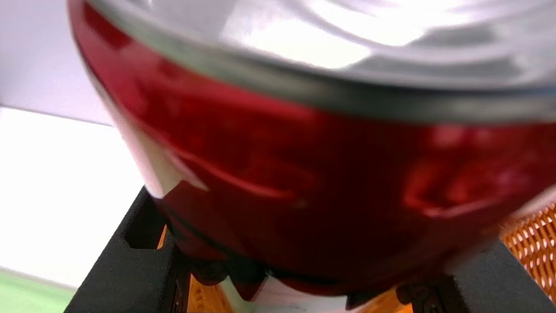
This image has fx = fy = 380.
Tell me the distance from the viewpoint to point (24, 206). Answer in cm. I'd say 34.5 centimeters.
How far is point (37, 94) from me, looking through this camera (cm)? About 38.0 centimeters.
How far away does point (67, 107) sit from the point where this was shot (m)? About 0.388 meters from the camera.
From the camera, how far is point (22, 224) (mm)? Its depth is about 334 millimeters.
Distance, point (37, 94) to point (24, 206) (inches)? I get 4.7 inches.
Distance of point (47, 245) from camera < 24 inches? yes
